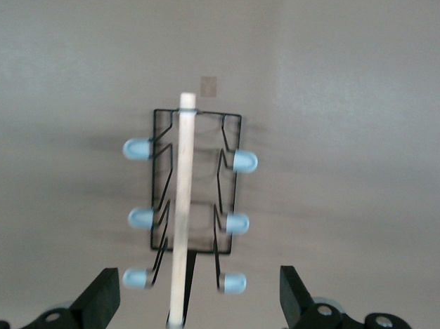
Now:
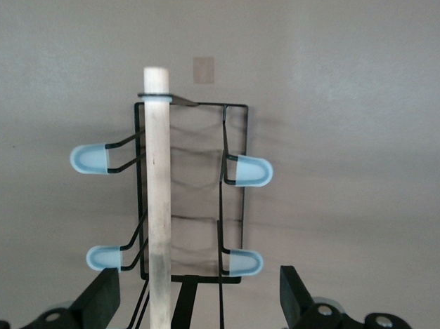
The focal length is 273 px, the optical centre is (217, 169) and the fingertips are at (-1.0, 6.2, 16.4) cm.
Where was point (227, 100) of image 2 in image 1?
[225, 110]
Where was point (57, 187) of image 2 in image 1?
[86, 173]
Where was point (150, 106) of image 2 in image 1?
[184, 116]
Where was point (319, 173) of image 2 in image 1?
[294, 170]
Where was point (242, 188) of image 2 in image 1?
[234, 179]
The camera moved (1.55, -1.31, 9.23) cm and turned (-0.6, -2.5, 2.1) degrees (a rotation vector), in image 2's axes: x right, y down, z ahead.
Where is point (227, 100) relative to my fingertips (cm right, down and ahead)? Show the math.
Same point in image 1: (225, 110)
Lens distortion: small
With the camera's turn undone = (225, 110) rotated by (0.6, 2.5, -2.1) degrees = (235, 106)
Disparity in x = 235 - 227 = 8 px, too small to triangulate
Depth by eye: about 31.6 cm
Right of the camera = (x - centre x) * depth / focal length = (227 - 217) * 31.6 / 273 = 1.2 cm
Down from the camera = (y - centre y) * depth / focal length = (100 - 169) * 31.6 / 273 = -8.0 cm
Offset = (right, down, depth) - fingertips = (1.2, -8.0, 31.6) - (-1.0, 6.2, 16.4) = (2.2, -14.2, 15.2) cm
Between the fingers? no
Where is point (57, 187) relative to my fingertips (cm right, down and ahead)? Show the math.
Same point in image 1: (86, 173)
Lens distortion: small
With the camera's turn undone = (86, 173) rotated by (0.6, 2.5, -2.1) degrees = (101, 175)
Disparity in x = 101 - 57 = 44 px
Pixels from centre = 101 - 217 = -116 px
Depth = (focal length * move right - pixels from centre * move ahead) / disparity = (273 * 1.55 - (-116) * 9.23) / 44 = (423.15 - (-1070.68)) / 44 = 1493.83 / 44 = 34.0 cm
Right of the camera: about -20.2 cm
Down from the camera: about 2.3 cm
Offset = (right, down, depth) - fingertips = (-20.2, 2.3, 34.0) - (-1.0, 6.2, 16.4) = (-19.2, -3.9, 17.6) cm
Between the fingers? no
